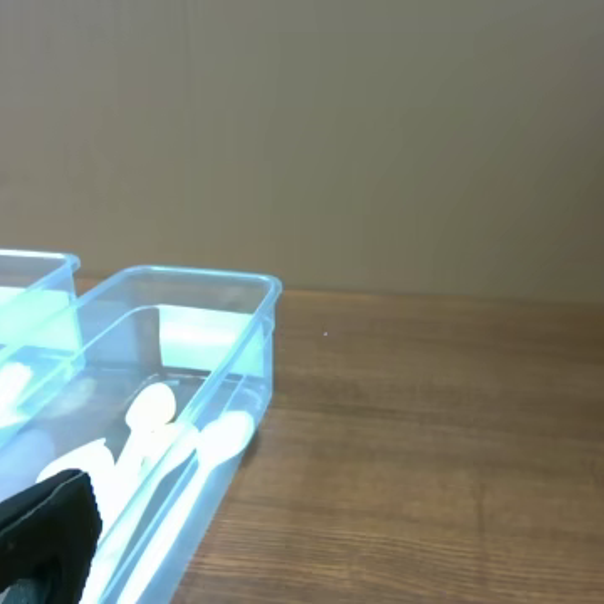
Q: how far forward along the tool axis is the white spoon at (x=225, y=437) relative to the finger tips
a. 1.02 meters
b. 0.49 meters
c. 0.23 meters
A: c
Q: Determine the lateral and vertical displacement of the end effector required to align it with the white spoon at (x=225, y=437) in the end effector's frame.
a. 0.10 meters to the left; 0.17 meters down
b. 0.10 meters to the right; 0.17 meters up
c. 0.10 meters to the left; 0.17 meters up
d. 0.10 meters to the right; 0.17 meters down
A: a
